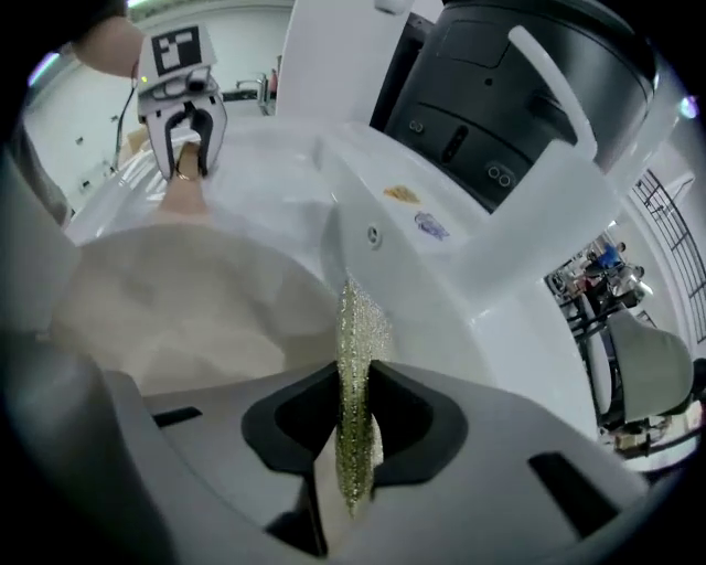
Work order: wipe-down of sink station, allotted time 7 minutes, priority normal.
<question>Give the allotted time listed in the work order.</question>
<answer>7 minutes</answer>
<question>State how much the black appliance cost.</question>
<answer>Can't tell from the photo.</answer>
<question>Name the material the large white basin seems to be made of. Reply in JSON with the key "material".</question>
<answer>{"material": "plastic"}</answer>
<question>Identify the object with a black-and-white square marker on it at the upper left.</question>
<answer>A robotic gripper.</answer>
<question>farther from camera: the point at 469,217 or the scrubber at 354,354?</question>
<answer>The point at 469,217</answer>
